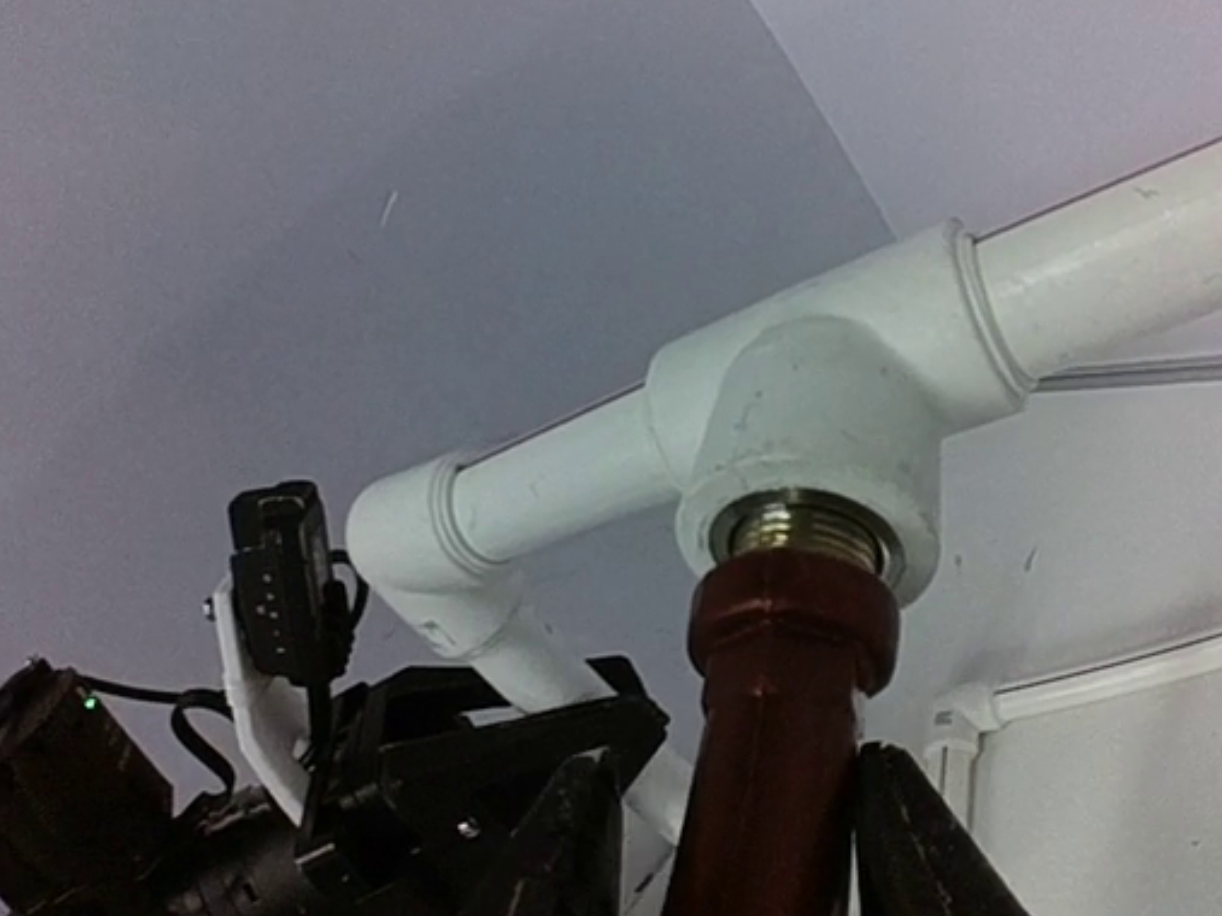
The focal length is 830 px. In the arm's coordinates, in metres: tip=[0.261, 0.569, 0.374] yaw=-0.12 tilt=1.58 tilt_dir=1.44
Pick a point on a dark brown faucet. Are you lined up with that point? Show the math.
Dark brown faucet: pixel (786, 755)
Spot straight below the gripper: (750, 787)
Gap right in the image ≈ 0.011 m
Gap up in the image ≈ -0.005 m (measured in the arm's xy plane; from this camera angle, the point appears above the landing spot)
Image right, in the arm's axes = (cos(yaw), sin(yaw)) = (cos(-0.12), sin(-0.12)) = (0.993, -0.120)
Image up, in the arm's axes = (-sin(yaw), cos(yaw)) = (0.120, 0.993)
Move = gap right × image right + gap up × image up = 0.011 × (0.993, -0.120) + (-0.005) × (0.120, 0.993) = (0.010, -0.006) m
Target = tip + move = (0.261, 0.569) + (0.010, -0.006) = (0.271, 0.563) m
Distance to move = √(0.010² + (-0.006)²) = 0.012 m
Lined up (within 0.02 m)? 0.012 < 0.02, so yes
